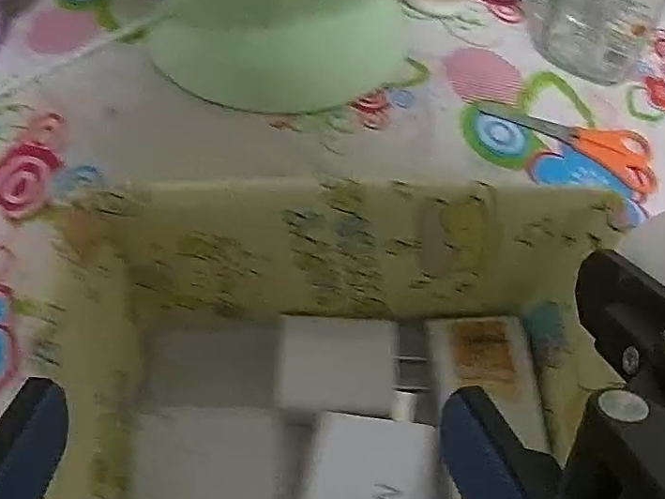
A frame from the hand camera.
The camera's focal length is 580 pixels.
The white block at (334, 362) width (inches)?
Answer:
1.8 in
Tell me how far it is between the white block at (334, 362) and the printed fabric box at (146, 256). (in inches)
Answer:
3.2 in
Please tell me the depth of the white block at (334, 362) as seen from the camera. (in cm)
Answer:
21.3 cm
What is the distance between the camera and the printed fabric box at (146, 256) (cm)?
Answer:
20.1 cm
